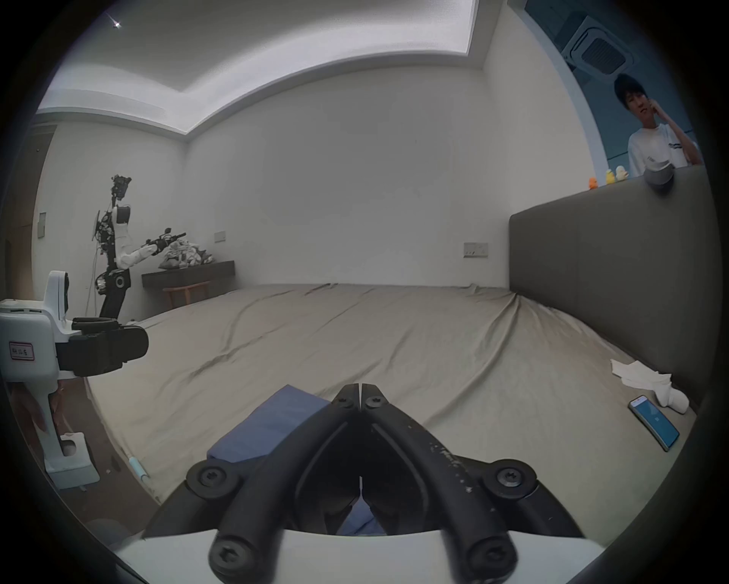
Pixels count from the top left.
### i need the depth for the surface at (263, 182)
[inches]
approx. 60 inches

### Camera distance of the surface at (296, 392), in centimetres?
approx. 36 centimetres

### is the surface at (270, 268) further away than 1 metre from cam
yes

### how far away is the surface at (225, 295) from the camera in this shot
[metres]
approx. 1.29 metres

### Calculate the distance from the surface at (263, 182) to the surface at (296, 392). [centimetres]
approx. 176 centimetres

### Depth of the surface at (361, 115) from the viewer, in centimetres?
approx. 126 centimetres

